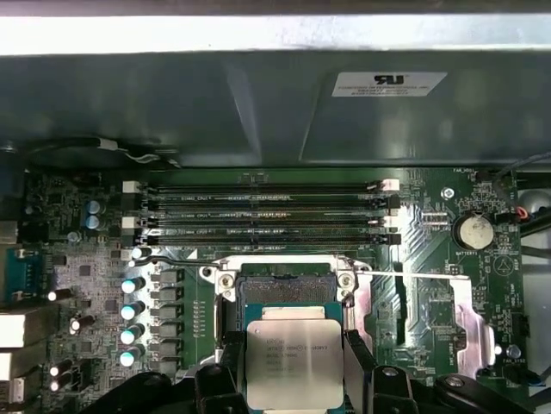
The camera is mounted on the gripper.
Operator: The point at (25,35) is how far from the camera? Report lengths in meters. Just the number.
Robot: 0.061
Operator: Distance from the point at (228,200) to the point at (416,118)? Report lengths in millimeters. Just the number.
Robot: 116
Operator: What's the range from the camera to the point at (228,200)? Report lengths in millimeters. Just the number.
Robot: 207
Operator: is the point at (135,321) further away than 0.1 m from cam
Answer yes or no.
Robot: yes
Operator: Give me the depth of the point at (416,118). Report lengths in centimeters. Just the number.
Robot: 13.0
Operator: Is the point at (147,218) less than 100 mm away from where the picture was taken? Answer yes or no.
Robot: no
